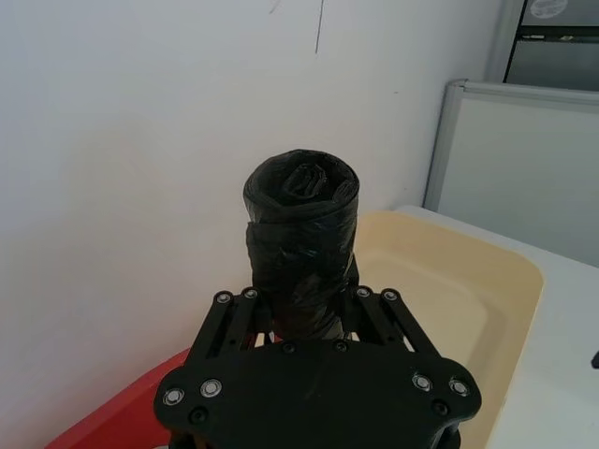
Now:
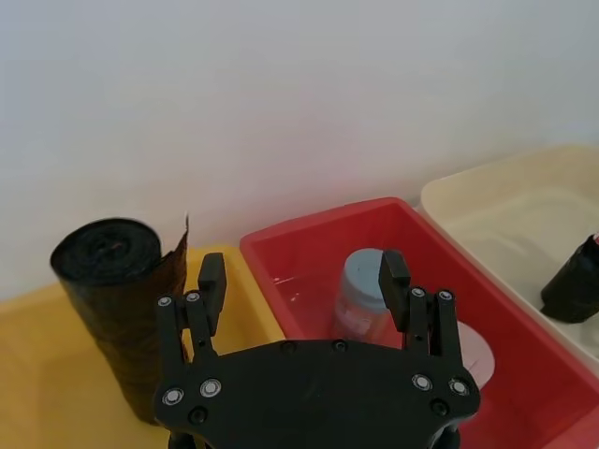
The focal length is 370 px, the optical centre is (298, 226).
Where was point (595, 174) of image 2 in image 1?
[396, 233]
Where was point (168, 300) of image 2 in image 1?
on the gripper
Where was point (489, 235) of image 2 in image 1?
hidden
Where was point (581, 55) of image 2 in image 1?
[345, 141]
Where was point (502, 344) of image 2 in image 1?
out of view
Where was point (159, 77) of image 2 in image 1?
out of view
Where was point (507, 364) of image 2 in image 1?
out of view
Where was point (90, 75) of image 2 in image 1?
out of view
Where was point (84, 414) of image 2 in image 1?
out of view
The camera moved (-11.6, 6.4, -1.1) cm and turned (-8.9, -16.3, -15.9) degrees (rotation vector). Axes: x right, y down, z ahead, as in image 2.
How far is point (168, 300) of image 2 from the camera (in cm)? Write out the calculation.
Match in image 1: it moves with the camera, so can't triangulate
Depth ≈ 14.4 cm
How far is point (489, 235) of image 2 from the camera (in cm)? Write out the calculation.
Match in image 1: hidden, so can't triangulate
Depth ≈ 49.1 cm
